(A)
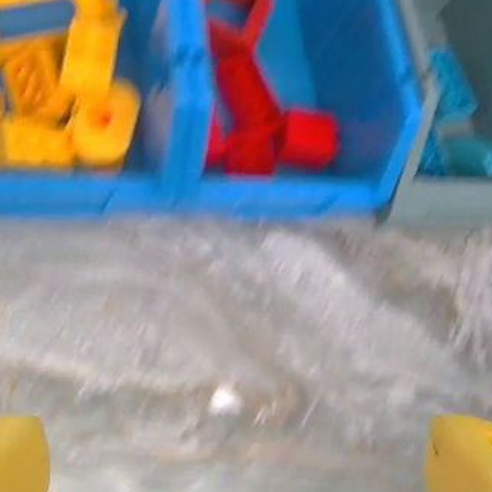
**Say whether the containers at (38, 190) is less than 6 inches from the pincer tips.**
No

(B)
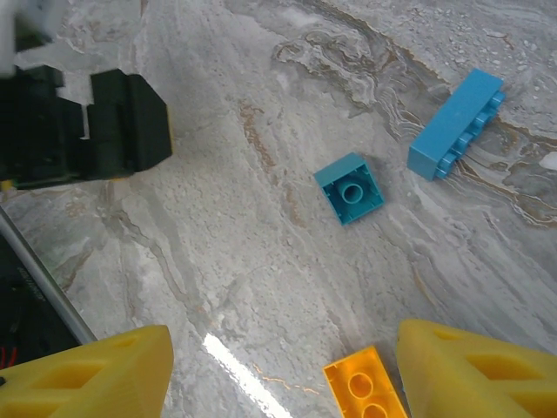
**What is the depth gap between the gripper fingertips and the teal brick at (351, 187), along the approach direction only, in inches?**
5.4 inches

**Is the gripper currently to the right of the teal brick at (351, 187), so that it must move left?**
No

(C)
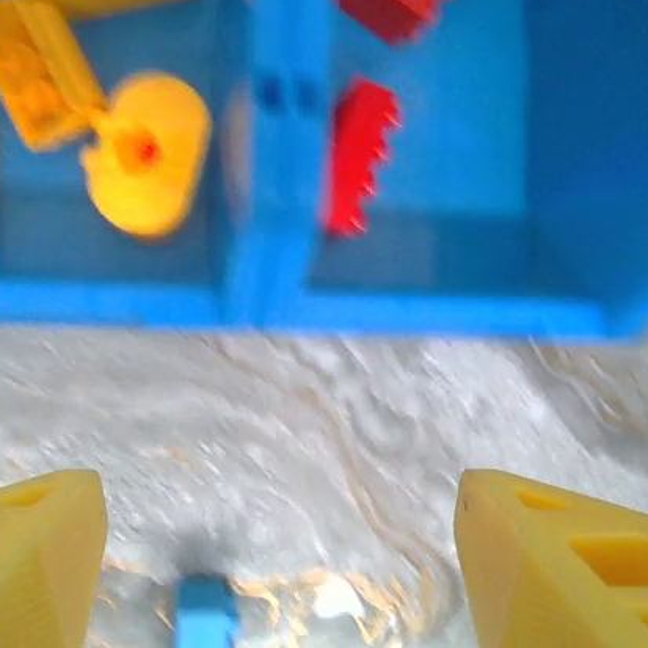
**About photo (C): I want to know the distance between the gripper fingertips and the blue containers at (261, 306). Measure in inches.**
4.6 inches

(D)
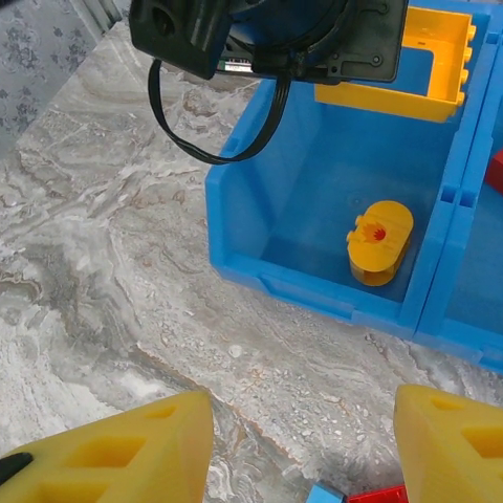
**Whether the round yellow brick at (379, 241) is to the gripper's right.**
Yes

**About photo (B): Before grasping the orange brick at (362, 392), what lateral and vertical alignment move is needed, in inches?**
1.7 inches right and 3.8 inches down

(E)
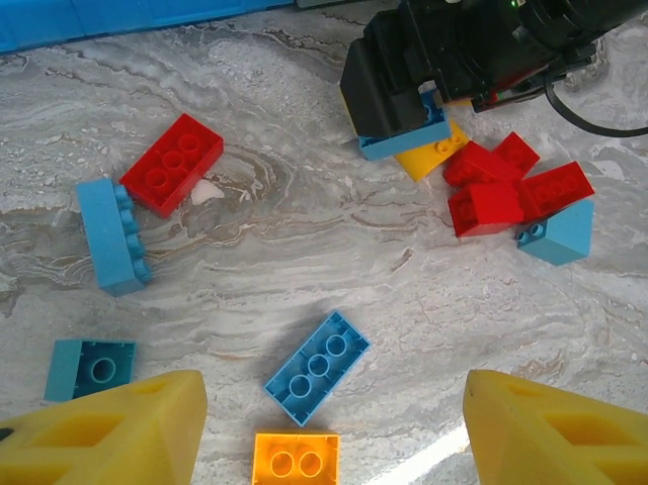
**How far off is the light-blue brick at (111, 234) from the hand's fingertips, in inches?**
7.2 inches

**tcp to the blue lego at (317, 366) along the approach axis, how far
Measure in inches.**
4.6 inches

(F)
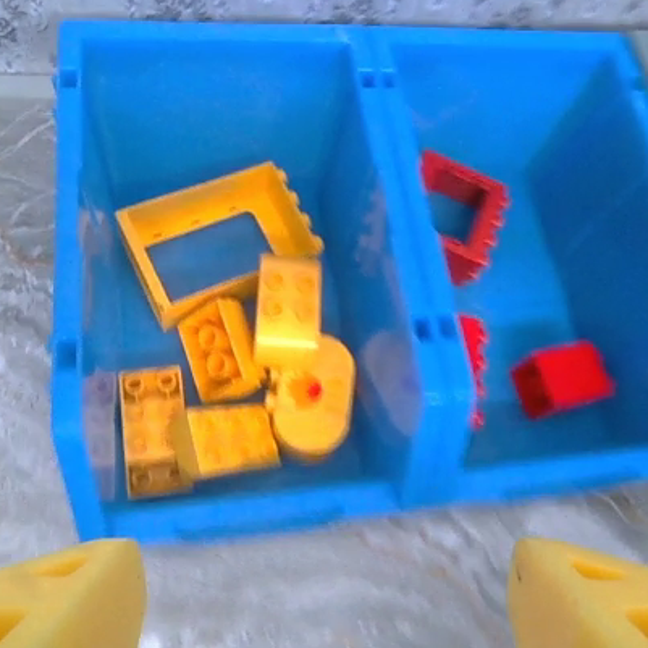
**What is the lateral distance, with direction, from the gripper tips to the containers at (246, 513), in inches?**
1.3 inches left

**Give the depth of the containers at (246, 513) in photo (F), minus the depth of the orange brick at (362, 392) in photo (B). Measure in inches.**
3.8 inches

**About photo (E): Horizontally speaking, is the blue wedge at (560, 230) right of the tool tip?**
Yes

